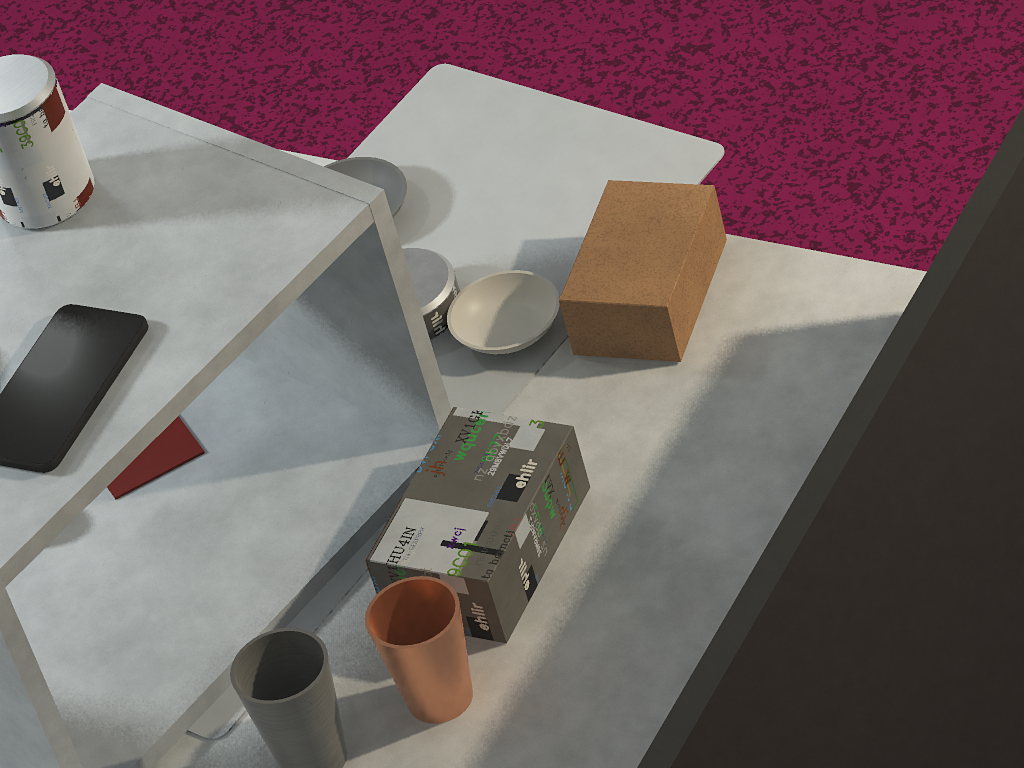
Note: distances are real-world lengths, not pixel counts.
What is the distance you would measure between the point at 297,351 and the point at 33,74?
0.34 metres

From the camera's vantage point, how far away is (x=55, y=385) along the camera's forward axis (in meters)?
2.76

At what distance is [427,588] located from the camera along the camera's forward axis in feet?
9.23

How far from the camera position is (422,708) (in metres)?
2.82

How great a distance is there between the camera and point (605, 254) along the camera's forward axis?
10.036ft

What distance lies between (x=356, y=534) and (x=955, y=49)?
143.2cm

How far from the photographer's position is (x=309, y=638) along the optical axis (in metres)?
2.78

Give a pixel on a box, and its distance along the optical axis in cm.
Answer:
(643,270), 303.7 cm

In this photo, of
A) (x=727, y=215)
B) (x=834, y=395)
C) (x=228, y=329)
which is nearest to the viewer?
(x=228, y=329)

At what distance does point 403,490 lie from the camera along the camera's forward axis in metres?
2.99

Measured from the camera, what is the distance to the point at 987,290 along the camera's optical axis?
2776mm

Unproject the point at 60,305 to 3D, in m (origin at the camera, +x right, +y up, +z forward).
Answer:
(-0.320, 0.056, 2.837)

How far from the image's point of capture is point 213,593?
2.94m

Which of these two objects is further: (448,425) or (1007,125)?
(1007,125)

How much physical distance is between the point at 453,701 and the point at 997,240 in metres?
0.50

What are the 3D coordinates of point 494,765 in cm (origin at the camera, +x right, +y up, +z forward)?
(-1.2, -26.6, 279.3)

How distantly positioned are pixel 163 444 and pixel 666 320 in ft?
1.31

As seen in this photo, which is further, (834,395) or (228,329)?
(834,395)
